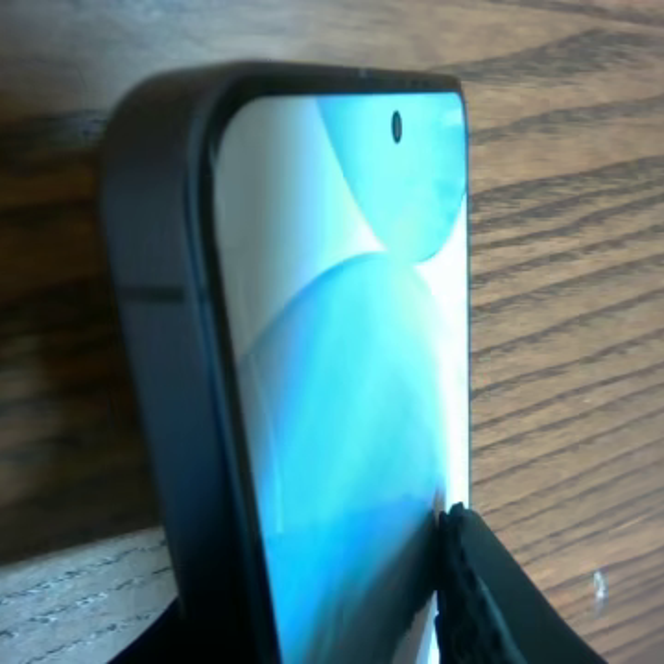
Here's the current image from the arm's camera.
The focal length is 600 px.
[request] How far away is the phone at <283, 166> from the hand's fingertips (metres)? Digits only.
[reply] 0.064
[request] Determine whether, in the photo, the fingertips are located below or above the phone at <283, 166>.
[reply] below
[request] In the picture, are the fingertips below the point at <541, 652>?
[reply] no
